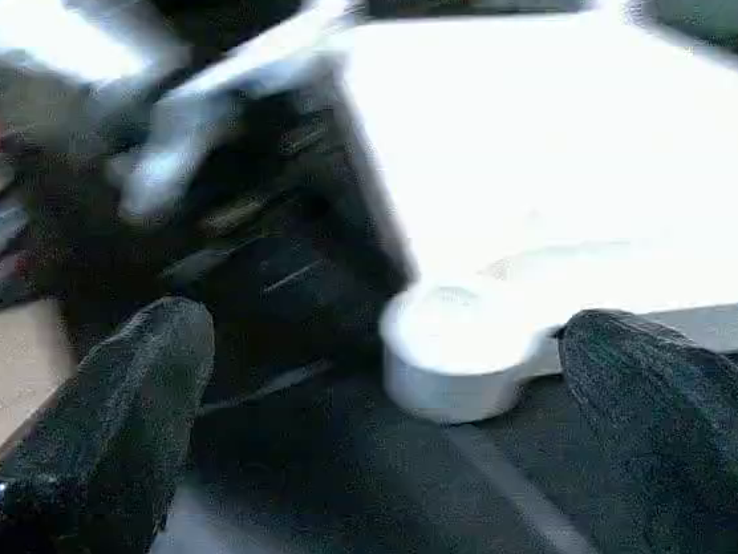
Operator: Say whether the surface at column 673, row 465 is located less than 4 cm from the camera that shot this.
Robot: No
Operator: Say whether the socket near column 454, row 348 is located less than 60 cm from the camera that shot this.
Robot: Yes
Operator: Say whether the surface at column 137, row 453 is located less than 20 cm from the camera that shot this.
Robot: Yes
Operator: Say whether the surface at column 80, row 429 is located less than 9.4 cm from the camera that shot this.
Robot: Yes
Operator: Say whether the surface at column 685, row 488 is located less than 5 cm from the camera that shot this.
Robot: No
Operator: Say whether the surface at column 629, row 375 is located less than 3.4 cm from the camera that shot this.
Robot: No
